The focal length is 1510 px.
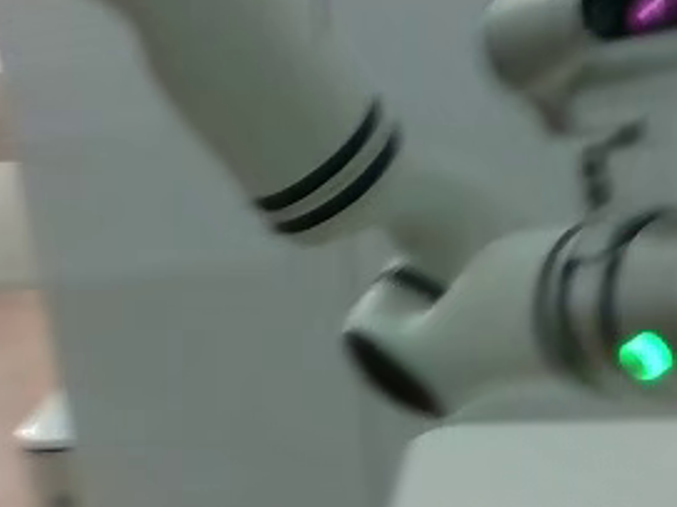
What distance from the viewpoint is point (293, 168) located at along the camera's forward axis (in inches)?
19.05

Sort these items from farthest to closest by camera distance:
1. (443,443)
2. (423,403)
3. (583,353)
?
(443,443) > (423,403) > (583,353)

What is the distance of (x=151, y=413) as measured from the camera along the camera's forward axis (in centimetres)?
174.9

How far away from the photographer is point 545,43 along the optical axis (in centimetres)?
40.2

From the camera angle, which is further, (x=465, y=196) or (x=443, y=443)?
(x=443, y=443)

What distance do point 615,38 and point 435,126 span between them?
1084 millimetres

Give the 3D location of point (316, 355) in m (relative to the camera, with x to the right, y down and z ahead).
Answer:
(-0.025, 0.113, 1.658)

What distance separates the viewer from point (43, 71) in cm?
162.5

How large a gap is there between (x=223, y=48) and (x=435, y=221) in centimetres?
9.3

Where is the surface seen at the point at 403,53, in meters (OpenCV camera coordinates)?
(0.062, -0.190, 1.463)

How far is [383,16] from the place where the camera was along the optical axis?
1.456 metres

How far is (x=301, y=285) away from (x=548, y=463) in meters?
0.862

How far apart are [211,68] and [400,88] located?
101.7cm

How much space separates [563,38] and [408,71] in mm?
1077

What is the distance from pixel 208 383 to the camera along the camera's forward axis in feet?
5.610

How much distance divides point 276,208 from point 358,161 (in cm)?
3.1

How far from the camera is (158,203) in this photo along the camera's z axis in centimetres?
164.5

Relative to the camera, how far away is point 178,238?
5.424ft

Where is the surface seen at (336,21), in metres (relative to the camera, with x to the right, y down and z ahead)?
(-0.002, -0.221, 1.469)

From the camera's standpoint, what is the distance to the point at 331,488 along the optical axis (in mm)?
1714

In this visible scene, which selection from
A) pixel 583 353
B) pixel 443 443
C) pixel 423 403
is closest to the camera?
pixel 583 353
